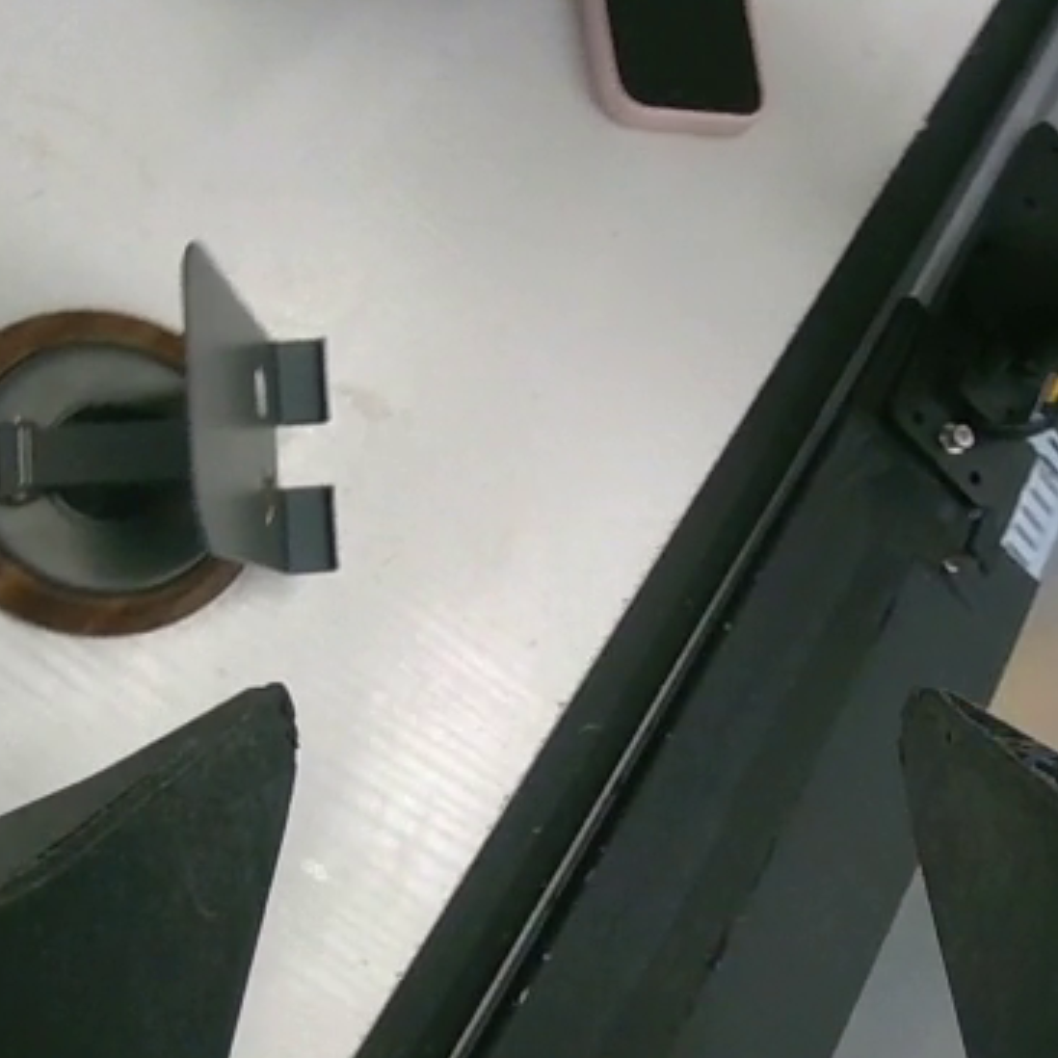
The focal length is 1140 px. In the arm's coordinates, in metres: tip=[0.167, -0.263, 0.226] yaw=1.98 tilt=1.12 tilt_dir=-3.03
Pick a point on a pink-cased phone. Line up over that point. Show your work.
Pink-cased phone: pixel (727, 114)
Going straight down, the gripper lands at: (217, 734)
Gap right in the image ≈ 0.175 m
Gap up in the image ≈ 0.241 m
Image right, in the arm's axes = (cos(yaw), sin(yaw)) = (cos(1.98), sin(1.98)) = (-0.398, 0.917)
Image up, in the arm's axes = (-sin(yaw), cos(yaw)) = (-0.917, -0.398)
Move = gap right × image right + gap up × image up = 0.175 × (-0.398, 0.917) + 0.241 × (-0.917, -0.398) = (-0.291, 0.065) m
Target = tip + move = (0.167, -0.263) + (-0.291, 0.065) = (-0.124, -0.198) m
Length of the move = √((-0.291)² + 0.065²) = 0.298 m
Lined up already (within 0.02 m)? 0.298 ≥ 0.02, so no
